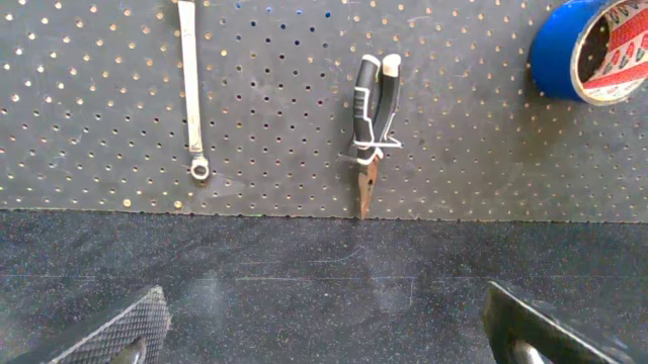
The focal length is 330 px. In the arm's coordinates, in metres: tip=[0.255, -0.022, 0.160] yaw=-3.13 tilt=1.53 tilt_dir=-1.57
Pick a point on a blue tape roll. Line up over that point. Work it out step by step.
Blue tape roll: pixel (561, 35)
Going straight down, the gripper lands: below the image
Offset right in the image ~ 0.192 m
Offset up in the image ~ 0.259 m
Image right, in the arm's axes = (cos(yaw), sin(yaw)) = (cos(-3.13), sin(-3.13)) = (-1.000, -0.012)
Image up, in the arm's axes = (-sin(yaw), cos(yaw)) = (0.012, -1.000)
Move = offset right * image right + offset up * image up = 0.192 * (-1.000, -0.012) + 0.259 * (0.012, -1.000) = (-0.189, -0.261) m
Target = tip + move = (0.255, -0.022) + (-0.189, -0.261) = (0.066, -0.283) m
Distance to move = sqrt((-0.189)**2 + (-0.261)**2) = 0.322 m
Lined up already (within 0.02 m)? 0.322 >= 0.02, so no
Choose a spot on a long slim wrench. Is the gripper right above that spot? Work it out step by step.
Long slim wrench: pixel (200, 162)
Going straight down, the gripper lands: below the image
Offset right in the image ~ -0.122 m
Offset up in the image ~ 0.224 m
Image right, in the arm's axes = (cos(yaw), sin(yaw)) = (cos(-3.13), sin(-3.13)) = (-1.000, -0.012)
Image up, in the arm's axes = (-sin(yaw), cos(yaw)) = (0.012, -1.000)
Move = offset right * image right + offset up * image up = -0.122 * (-1.000, -0.012) + 0.224 * (0.012, -1.000) = (0.125, -0.223) m
Target = tip + move = (0.255, -0.022) + (0.125, -0.223) = (0.380, -0.245) m
Distance to move = sqrt(0.125**2 + (-0.223)**2) = 0.256 m
Lined up (within 0.02 m)? 0.256 >= 0.02, so no
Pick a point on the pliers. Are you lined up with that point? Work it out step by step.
Pliers: pixel (379, 75)
Going straight down, the gripper lands: below the image
Offset right in the image ~ 0.041 m
Offset up in the image ~ 0.257 m
Image right, in the arm's axes = (cos(yaw), sin(yaw)) = (cos(-3.13), sin(-3.13)) = (-1.000, -0.012)
Image up, in the arm's axes = (-sin(yaw), cos(yaw)) = (0.012, -1.000)
Move = offset right * image right + offset up * image up = 0.041 * (-1.000, -0.012) + 0.257 * (0.012, -1.000) = (-0.038, -0.257) m
Target = tip + move = (0.255, -0.022) + (-0.038, -0.257) = (0.217, -0.279) m
Distance to move = sqrt((-0.038)**2 + (-0.257)**2) = 0.260 m
Lined up (within 0.02 m)? 0.260 >= 0.02, so no
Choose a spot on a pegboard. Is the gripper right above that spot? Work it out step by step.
Pegboard: pixel (511, 156)
Going straight down, the gripper lands: below the image
Offset right in the image ~ 0.209 m
Offset up in the image ~ 0.279 m
Image right, in the arm's axes = (cos(yaw), sin(yaw)) = (cos(-3.13), sin(-3.13)) = (-1.000, -0.012)
Image up, in the arm's axes = (-sin(yaw), cos(yaw)) = (0.012, -1.000)
Move = offset right * image right + offset up * image up = 0.209 * (-1.000, -0.012) + 0.279 * (0.012, -1.000) = (-0.206, -0.282) m
Target = tip + move = (0.255, -0.022) + (-0.206, -0.282) = (0.049, -0.304) m
Distance to move = sqrt((-0.206)**2 + (-0.282)**2) = 0.349 m
Lined up (within 0.02 m)? 0.349 >= 0.02, so no
